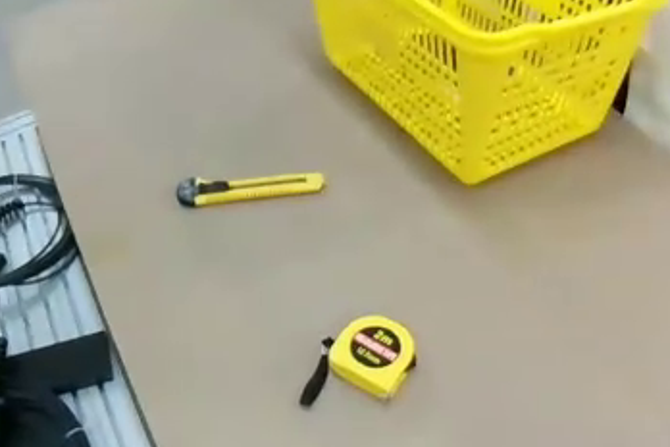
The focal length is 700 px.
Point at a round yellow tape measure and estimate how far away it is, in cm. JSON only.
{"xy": [372, 353], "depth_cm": 52.6}
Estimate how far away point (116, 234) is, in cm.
66.6
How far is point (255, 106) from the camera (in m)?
0.777
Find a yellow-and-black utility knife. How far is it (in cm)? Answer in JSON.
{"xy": [249, 189], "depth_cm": 67.3}
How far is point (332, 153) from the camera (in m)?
0.712
